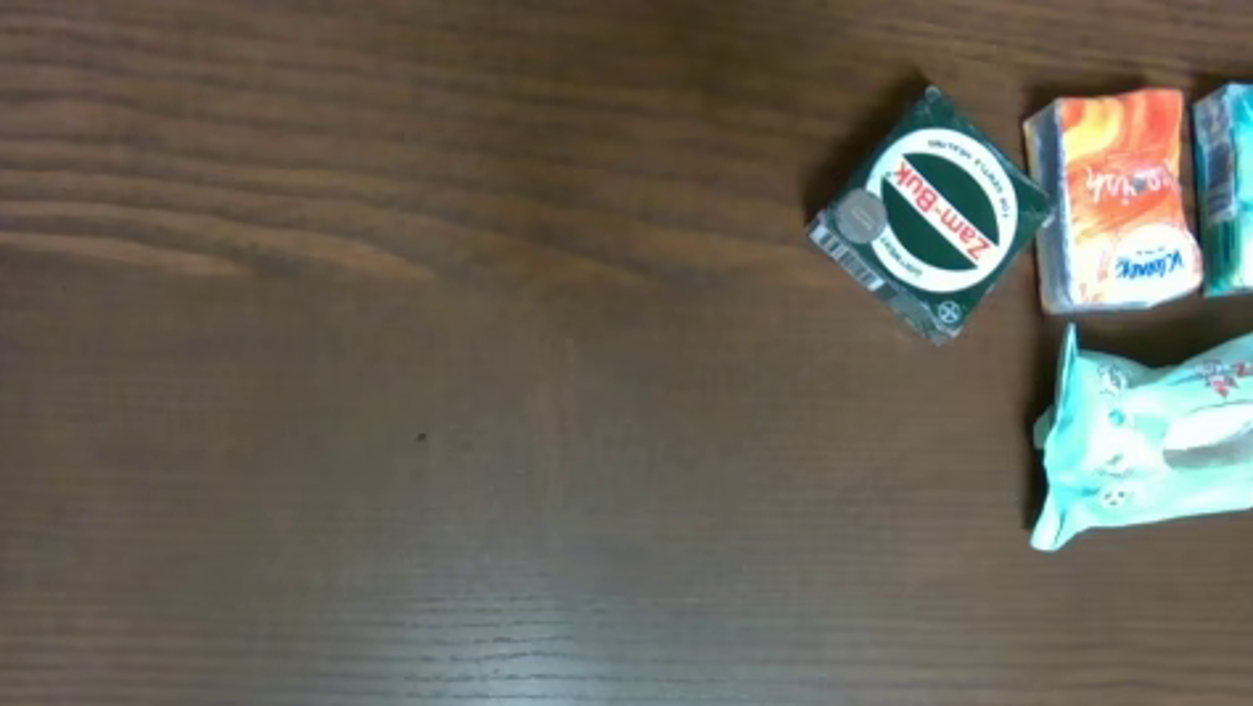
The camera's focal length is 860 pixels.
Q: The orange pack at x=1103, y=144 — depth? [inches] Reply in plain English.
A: The orange pack at x=1103, y=144 has a depth from the camera of 11.7 inches.
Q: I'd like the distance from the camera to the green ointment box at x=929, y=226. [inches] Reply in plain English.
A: The green ointment box at x=929, y=226 sits 11.6 inches from the camera.
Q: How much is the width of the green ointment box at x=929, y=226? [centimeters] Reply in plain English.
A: Width-wise, the green ointment box at x=929, y=226 comes in at 6.0 centimeters.
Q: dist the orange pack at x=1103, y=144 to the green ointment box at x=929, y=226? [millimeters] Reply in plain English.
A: The direct distance between the orange pack at x=1103, y=144 and the green ointment box at x=929, y=226 works out to 68 millimeters.
